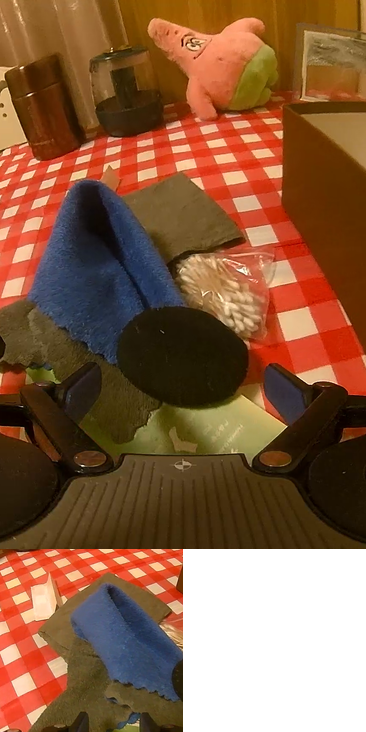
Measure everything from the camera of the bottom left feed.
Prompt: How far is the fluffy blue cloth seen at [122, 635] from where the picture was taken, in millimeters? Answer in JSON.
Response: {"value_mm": 203}

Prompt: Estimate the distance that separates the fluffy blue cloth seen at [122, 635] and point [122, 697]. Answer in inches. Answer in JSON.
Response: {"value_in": 2.4}

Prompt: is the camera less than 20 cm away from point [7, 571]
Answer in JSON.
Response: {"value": false}

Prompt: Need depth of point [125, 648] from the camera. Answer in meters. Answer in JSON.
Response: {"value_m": 0.199}

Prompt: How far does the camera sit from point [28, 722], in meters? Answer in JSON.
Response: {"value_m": 0.230}

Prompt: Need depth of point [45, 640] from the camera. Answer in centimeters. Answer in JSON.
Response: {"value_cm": 28.3}

